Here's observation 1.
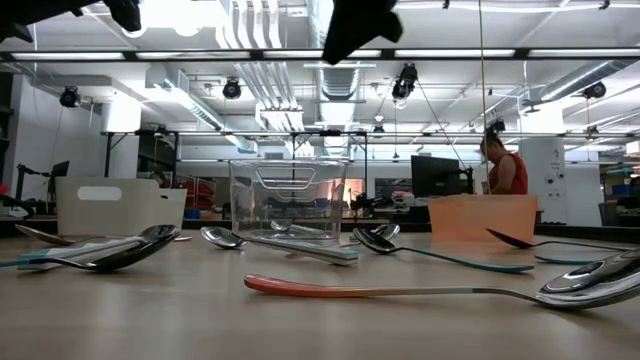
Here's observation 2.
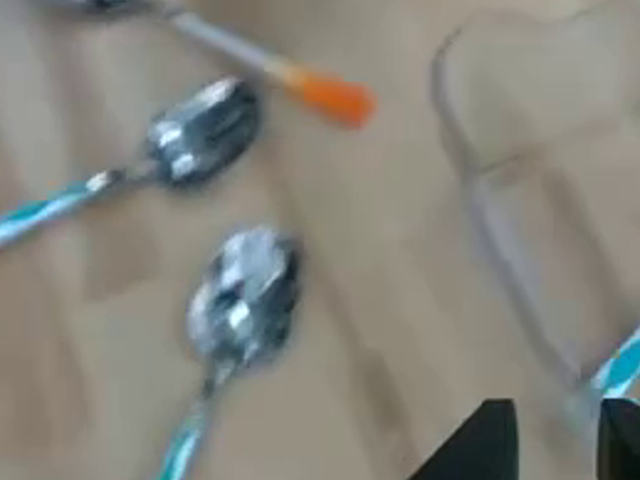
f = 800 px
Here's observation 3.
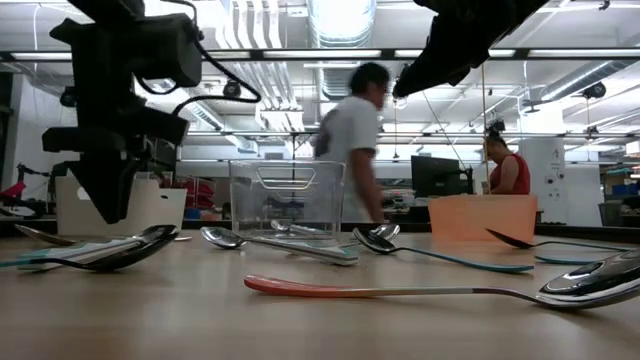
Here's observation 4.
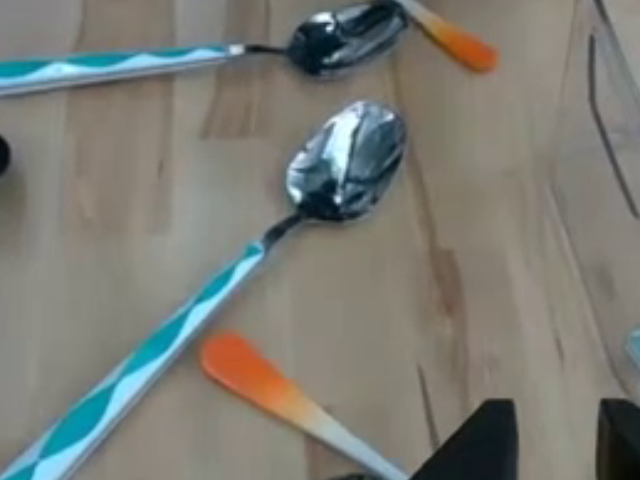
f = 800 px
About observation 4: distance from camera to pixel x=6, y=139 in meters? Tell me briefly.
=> Around 0.364 meters.
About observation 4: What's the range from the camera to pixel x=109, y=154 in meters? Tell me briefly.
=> Around 0.358 meters.
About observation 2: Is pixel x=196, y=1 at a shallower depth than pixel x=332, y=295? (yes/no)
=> No
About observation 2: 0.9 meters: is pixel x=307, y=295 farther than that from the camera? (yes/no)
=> No
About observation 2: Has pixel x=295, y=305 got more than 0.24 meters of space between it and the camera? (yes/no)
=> Yes
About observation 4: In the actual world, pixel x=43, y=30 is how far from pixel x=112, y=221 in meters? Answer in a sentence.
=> I'd say 0.114 meters.
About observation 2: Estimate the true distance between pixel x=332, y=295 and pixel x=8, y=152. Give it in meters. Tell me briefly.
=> Roughly 0.150 meters.
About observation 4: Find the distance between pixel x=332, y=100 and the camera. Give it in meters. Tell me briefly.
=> 0.377 meters.
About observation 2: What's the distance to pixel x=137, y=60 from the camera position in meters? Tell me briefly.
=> Roughly 0.392 meters.
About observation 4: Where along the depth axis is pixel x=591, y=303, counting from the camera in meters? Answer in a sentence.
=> It's 0.313 meters away.
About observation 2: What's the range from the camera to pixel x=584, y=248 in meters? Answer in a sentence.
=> I'd estimate 0.343 meters.
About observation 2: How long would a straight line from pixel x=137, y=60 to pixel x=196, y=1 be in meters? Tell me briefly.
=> Somewhere around 0.040 meters.
